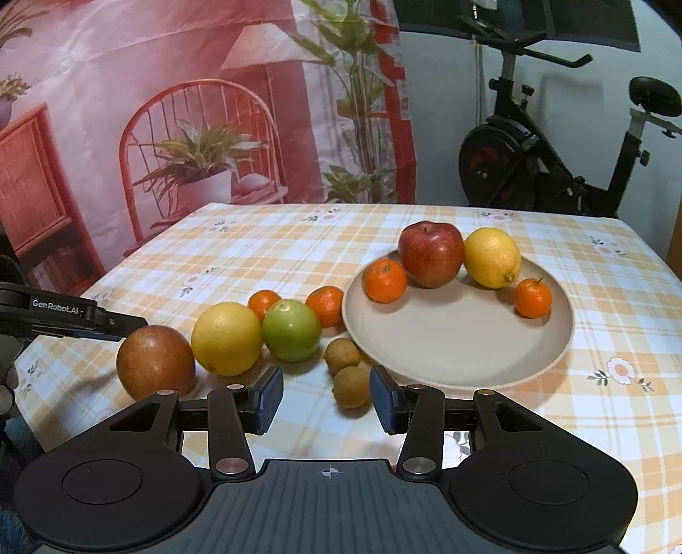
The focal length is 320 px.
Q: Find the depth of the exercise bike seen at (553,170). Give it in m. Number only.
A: 0.747
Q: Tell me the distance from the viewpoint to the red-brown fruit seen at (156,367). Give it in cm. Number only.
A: 20.0
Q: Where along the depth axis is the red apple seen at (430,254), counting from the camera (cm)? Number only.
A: 25.4
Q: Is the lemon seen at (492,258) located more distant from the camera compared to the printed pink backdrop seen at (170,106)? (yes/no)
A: No.
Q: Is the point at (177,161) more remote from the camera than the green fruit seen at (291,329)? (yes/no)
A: Yes.
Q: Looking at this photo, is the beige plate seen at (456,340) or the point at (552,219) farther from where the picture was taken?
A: point at (552,219)
